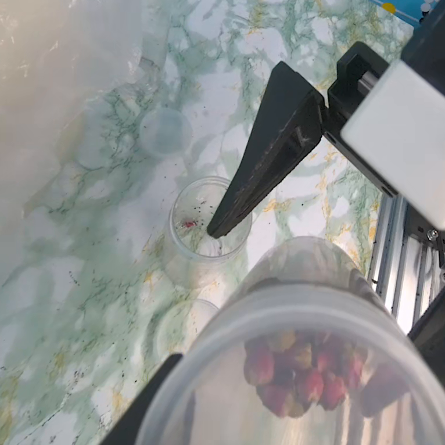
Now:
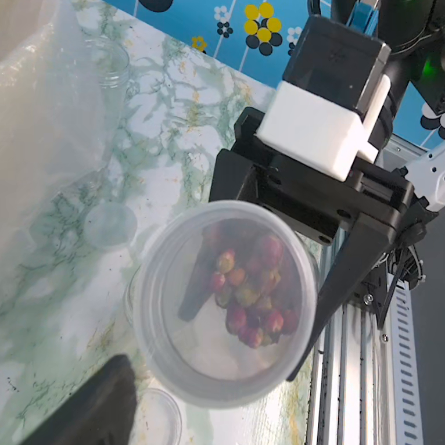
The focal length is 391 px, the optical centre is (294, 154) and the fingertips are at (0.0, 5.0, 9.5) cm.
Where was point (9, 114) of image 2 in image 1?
[5, 13]
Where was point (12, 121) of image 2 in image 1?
[11, 22]
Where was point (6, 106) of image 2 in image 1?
[0, 2]
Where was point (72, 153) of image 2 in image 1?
[97, 62]
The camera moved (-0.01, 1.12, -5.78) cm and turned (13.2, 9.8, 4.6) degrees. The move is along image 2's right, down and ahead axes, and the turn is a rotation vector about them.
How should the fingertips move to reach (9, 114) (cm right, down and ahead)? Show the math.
Same point in image 1: (5, 13)
Lens distortion: small
Without the rotation = (5, 13) rotated by (-13.2, -9.8, -4.6) degrees = (-103, 123)
Disparity in x = -103 - 9 = -112 px
Pixels from centre = -103 - 294 = -397 px
Depth = (focal length * move right - pixels from centre * move ahead) / disparity = (391 * (-0.01) - (-397) * (-5.78)) / (-112) = (-3.91 - 2294.66) / (-112) = -2298.57 / (-112) = 20.5 cm
Right of the camera = (x - centre x) * depth / focal length = (9 - 294) * 20.5 / 391 = -14.9 cm
Down from the camera = (y - centre y) * depth / focal length = (114 - 154) * 20.5 / 391 = -2.1 cm
From the fingertips = (right, down, depth) - fingertips = (-14.9, -2.1, 20.5) - (0.0, 5.0, 9.5) = (-14.9, -7.1, 11.0) cm
Between the fingers? no
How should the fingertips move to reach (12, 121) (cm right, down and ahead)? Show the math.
Same point in image 1: (11, 22)
Lens distortion: small
Without the rotation = (11, 22) rotated by (-13.2, -9.8, -4.6) degrees = (-96, 132)
Disparity in x = -96 - 12 = -108 px
Pixels from centre = -96 - 294 = -390 px
Depth = (focal length * move right - pixels from centre * move ahead) / disparity = (391 * (-0.01) - (-390) * (-5.78)) / (-108) = (-3.91 - 2254.2) / (-108) = -2258.11 / (-108) = 20.9 cm
Right of the camera ~ -15.2 cm
Down from the camera ~ -1.6 cm
From the fingertips = (right, down, depth) - fingertips = (-15.2, -1.6, 20.9) - (0.0, 5.0, 9.5) = (-15.2, -6.6, 11.4) cm
Between the fingers? no
